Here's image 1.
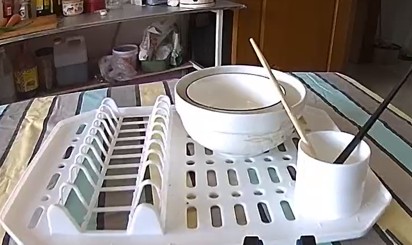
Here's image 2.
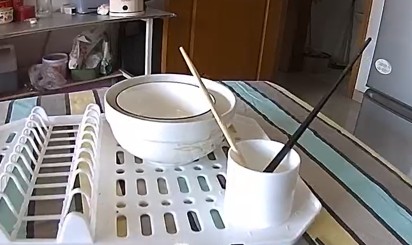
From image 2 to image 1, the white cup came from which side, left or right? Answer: Left
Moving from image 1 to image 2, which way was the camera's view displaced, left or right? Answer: Right
